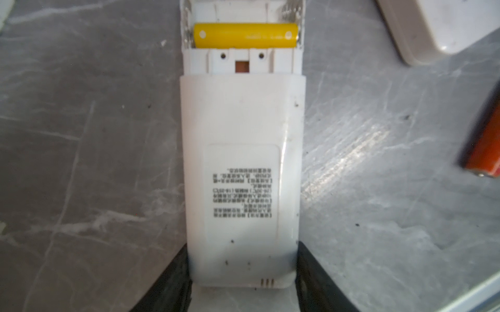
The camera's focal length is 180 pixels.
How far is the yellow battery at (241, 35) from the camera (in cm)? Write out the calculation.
Actual size ≈ 4.2 cm
Opposite edges: (193, 35), (297, 35)
Apparent size = 297 - 193 = 104 px
Depth = focal length * actual size / apparent size = 180 * 4.2 / 104 = 7.3 cm
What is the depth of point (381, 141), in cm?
8.8
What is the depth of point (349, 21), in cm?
8.2
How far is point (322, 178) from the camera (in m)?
0.092
